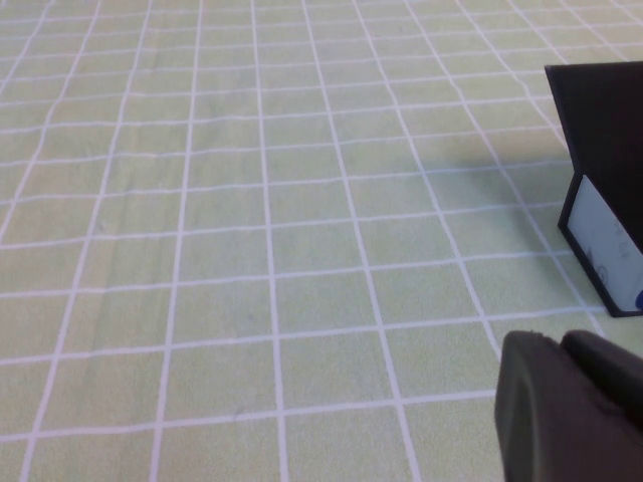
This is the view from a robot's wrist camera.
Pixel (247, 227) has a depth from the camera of 330 mm.
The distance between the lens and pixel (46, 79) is 458 mm.
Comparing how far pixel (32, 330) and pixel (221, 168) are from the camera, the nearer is pixel (32, 330).
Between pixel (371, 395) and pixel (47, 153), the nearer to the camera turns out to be pixel (371, 395).
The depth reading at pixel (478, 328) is 274 mm.
